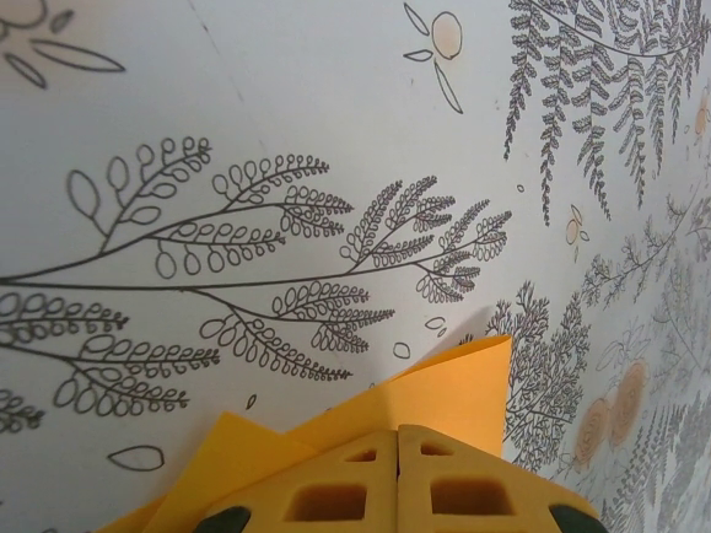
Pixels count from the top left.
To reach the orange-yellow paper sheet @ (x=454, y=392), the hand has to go right.
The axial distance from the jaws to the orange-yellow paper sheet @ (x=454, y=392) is 1.5cm.
